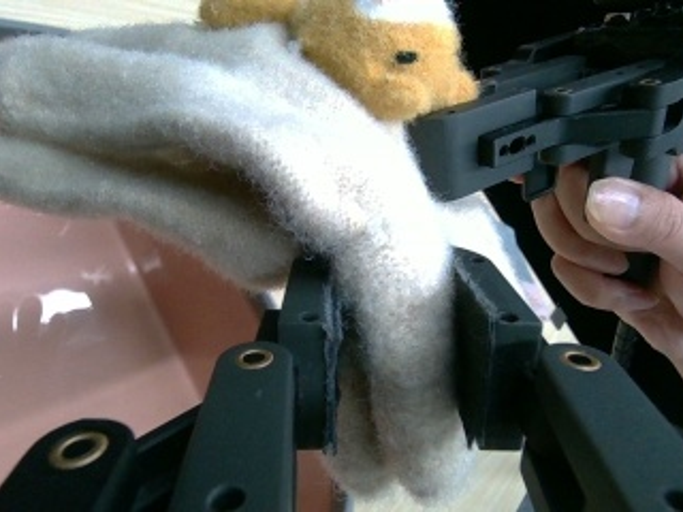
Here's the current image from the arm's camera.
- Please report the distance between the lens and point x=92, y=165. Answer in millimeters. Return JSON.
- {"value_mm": 95}
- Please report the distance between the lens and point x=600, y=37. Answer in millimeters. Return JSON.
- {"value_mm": 171}
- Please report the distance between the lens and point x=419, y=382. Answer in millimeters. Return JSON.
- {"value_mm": 87}
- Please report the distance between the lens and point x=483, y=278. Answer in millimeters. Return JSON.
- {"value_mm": 86}
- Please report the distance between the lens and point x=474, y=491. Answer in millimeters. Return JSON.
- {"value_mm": 377}
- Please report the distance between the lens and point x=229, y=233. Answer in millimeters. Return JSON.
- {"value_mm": 97}
